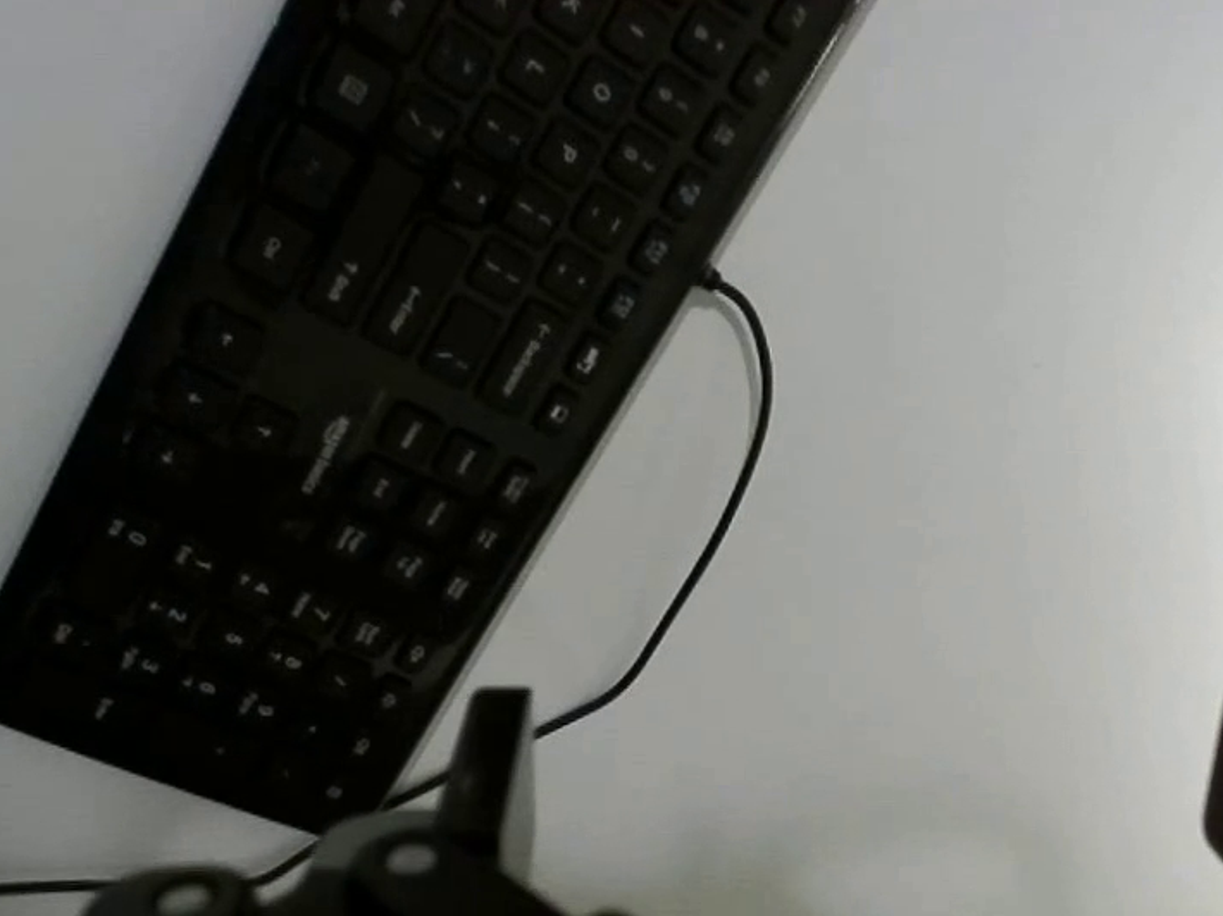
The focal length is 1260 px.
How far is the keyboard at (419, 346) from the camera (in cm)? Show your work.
Actual span ≈ 13.5 cm
Edges: (185, 210), (594, 448)
Span in the image = √((594 − 185)² + (448 − 210)²) = 473 px
Distance = focal length × actual span ÷ span in the image = 1260 × 13.5 ÷ 473 = 36.0 cm
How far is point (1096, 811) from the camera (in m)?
0.583
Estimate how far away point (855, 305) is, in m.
0.429
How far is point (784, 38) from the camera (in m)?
0.358
